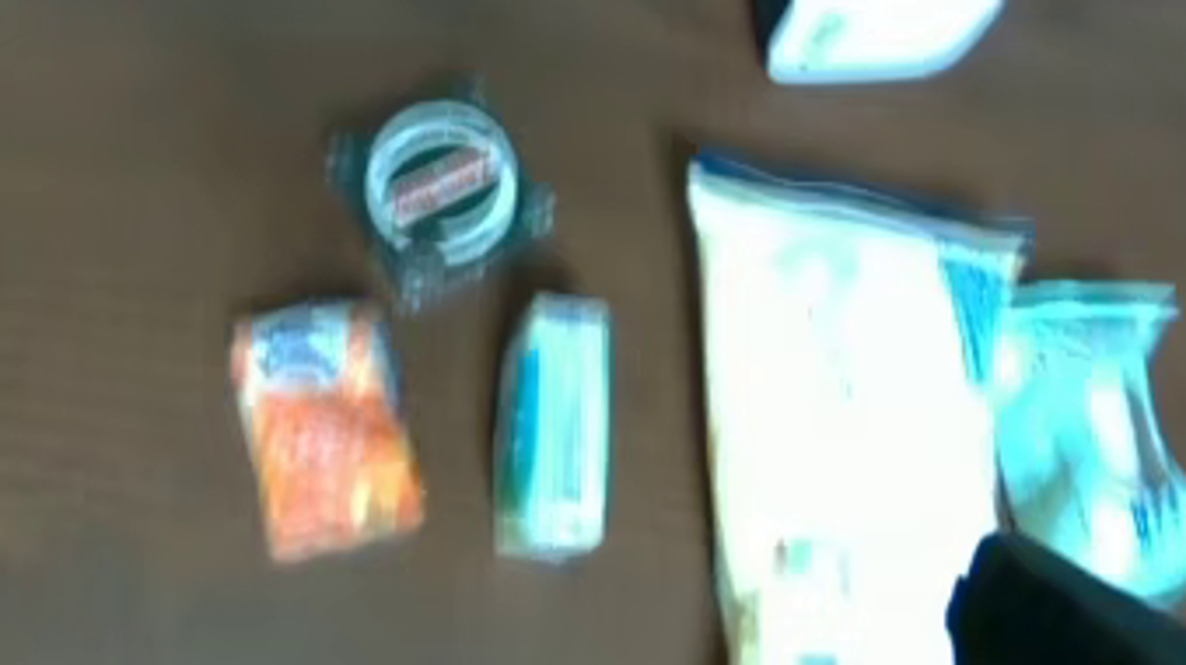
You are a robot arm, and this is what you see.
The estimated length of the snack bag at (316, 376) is eighty-eight millimetres.
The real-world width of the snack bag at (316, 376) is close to fifty millimetres.
